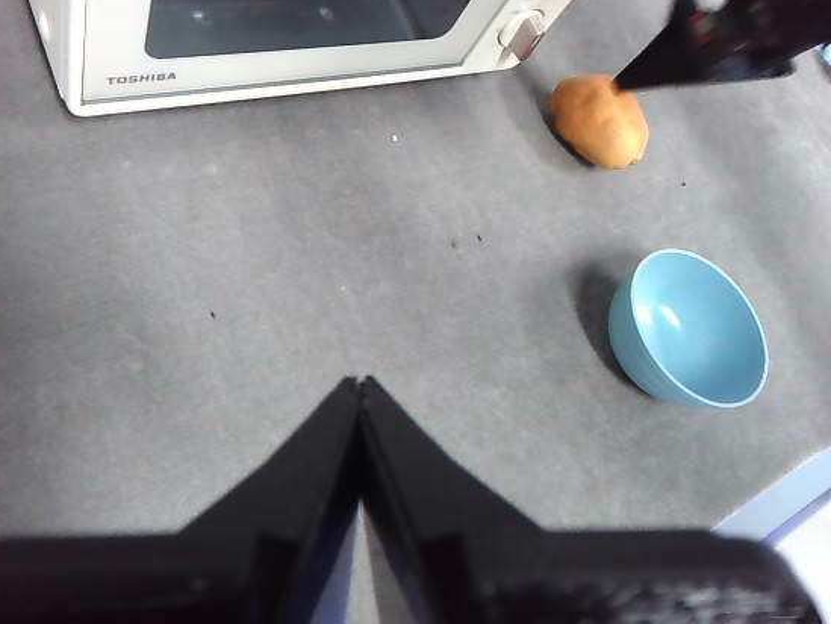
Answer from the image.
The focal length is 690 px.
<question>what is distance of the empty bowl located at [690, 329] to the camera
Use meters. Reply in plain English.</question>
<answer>The distance between the lens and the empty bowl located at [690, 329] is 0.542m.</answer>
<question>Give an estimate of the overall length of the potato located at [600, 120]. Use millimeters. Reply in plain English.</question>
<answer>Based on the photo, the length of the potato located at [600, 120] is estimated at 92mm.</answer>
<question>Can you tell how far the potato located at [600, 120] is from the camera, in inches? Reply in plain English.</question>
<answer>The potato located at [600, 120] has a depth from the camera of 22.4in.</answer>
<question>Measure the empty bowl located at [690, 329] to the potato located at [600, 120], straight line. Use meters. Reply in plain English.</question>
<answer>The straight-line distance between the empty bowl located at [690, 329] and the potato located at [600, 120] is 0.182m.</answer>
